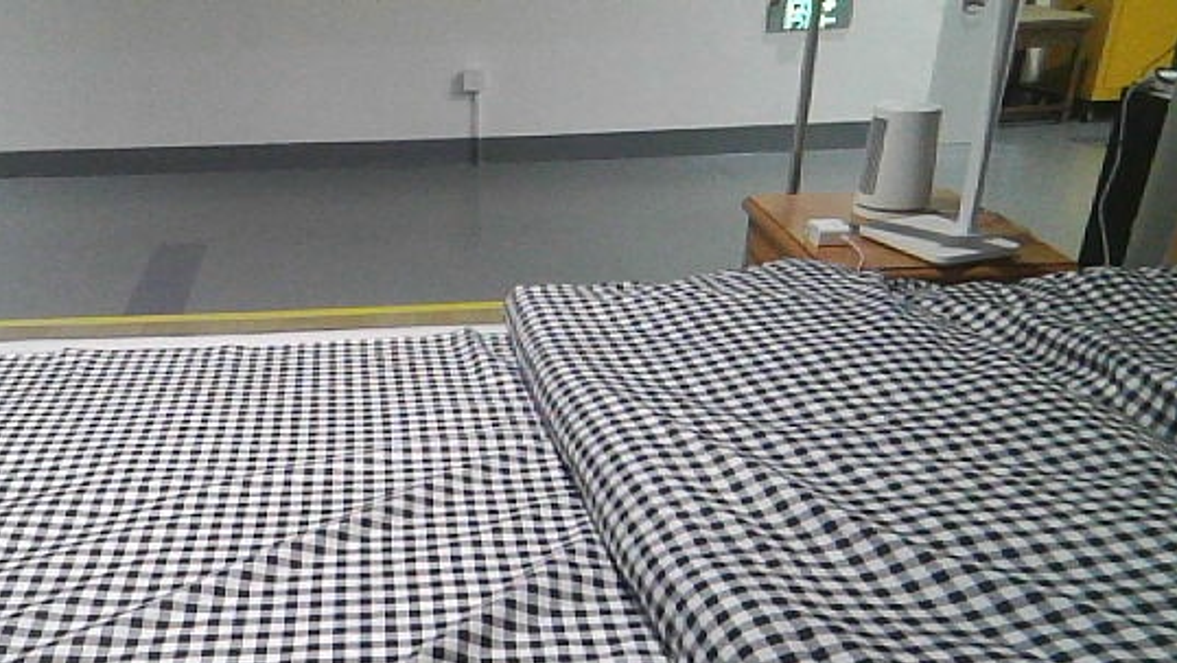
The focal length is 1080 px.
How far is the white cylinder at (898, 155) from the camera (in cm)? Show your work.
Physical size ≈ 17.4 cm
Edges: (891, 207), (907, 104)
Size in the image = √((907 - 891)² + (207 - 104)²) = 104 px
Depth = focal length · physical size / size in the image = 1080 · 17.4 / 104 = 180.7 cm
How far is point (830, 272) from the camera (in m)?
1.412
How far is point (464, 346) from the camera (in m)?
1.451
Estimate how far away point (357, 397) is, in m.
1.314
